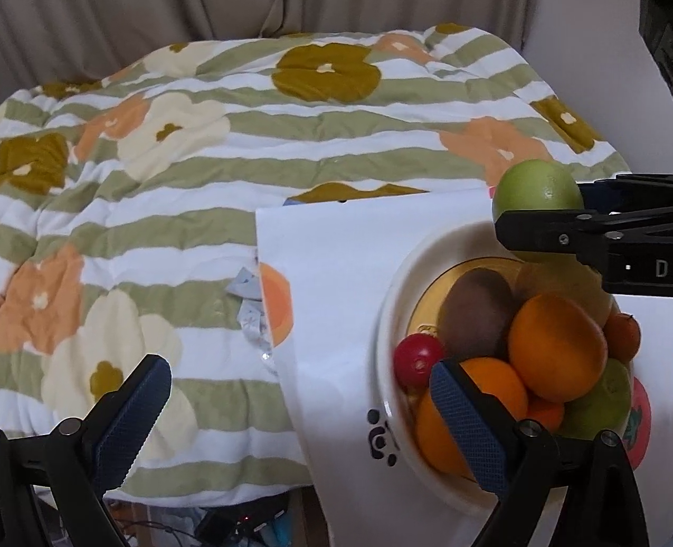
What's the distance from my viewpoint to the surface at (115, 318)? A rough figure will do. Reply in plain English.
Around 388 millimeters.
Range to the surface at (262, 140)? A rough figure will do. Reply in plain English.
Around 569 millimeters.
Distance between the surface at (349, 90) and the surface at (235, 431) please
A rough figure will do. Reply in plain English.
The distance is about 700 millimeters.
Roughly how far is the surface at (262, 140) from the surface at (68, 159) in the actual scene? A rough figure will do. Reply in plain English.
Straight line: 491 millimeters.
